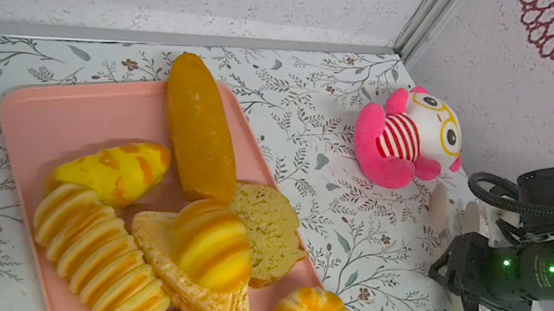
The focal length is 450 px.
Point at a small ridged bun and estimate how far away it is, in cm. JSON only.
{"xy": [208, 236], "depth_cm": 39.2}
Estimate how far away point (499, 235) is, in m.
0.54
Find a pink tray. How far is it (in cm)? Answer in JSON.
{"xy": [61, 122], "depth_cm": 48.5}
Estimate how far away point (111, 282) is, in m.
0.38
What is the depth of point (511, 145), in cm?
75.6
